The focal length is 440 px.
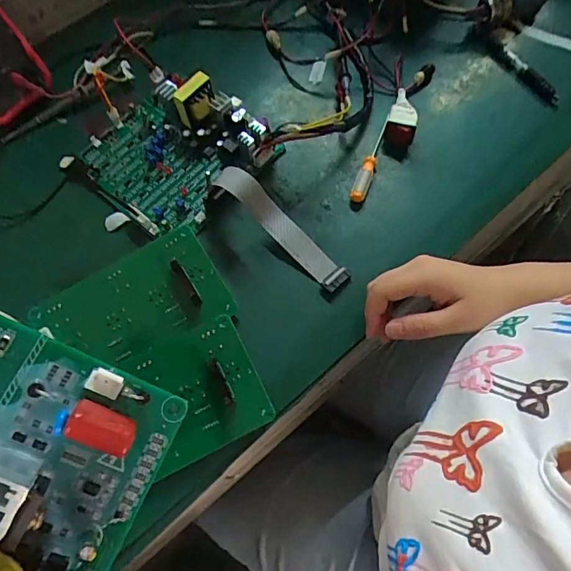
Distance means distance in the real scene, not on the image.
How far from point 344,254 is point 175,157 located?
0.21 metres

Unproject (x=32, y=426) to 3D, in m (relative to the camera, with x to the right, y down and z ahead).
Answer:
(-0.089, 0.050, 0.157)

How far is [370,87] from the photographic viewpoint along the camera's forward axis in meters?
0.50

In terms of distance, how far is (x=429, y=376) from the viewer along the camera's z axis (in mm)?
517

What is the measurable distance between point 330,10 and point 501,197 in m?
0.27

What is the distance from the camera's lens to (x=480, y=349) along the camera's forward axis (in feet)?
1.03

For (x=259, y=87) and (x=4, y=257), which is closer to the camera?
(x=4, y=257)

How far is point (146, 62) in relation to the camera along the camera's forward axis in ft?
1.59

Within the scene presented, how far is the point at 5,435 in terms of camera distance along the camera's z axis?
153 mm

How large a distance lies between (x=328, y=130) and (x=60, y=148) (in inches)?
12.14

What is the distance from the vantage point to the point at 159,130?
18.98 inches

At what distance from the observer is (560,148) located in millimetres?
485

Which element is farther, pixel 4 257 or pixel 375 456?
pixel 375 456

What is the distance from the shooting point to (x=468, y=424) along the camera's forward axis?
10.60 inches

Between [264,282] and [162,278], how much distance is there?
0.315ft

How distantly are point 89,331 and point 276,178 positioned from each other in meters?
0.24

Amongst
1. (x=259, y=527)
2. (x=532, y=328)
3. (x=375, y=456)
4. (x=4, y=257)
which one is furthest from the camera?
(x=375, y=456)

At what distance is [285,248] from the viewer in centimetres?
43.7

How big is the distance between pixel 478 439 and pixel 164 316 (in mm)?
279

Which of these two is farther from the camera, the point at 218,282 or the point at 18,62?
the point at 18,62

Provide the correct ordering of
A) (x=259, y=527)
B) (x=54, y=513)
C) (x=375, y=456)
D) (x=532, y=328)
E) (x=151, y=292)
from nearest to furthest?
(x=54, y=513), (x=532, y=328), (x=151, y=292), (x=259, y=527), (x=375, y=456)

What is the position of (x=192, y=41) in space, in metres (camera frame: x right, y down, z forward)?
(-0.116, -0.302, 0.549)

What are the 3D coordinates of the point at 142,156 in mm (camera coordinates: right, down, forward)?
(-155, -141, 482)
